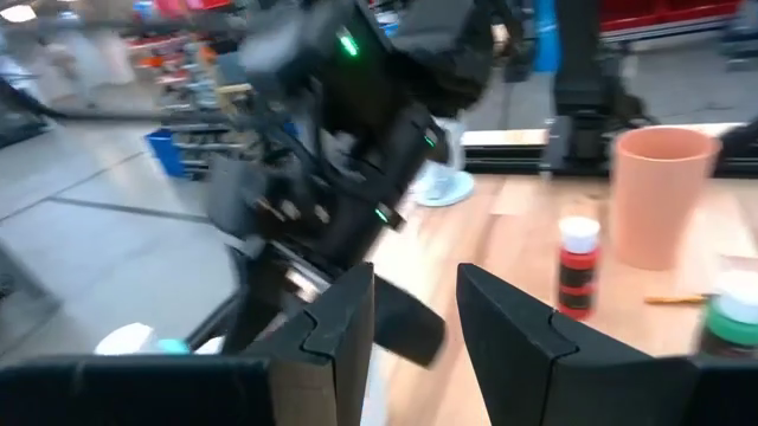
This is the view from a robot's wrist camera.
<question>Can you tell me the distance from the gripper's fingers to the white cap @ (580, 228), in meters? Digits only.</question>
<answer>0.263</answer>
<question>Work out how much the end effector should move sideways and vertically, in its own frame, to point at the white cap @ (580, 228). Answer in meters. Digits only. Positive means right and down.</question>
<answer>0.156, 0.064</answer>
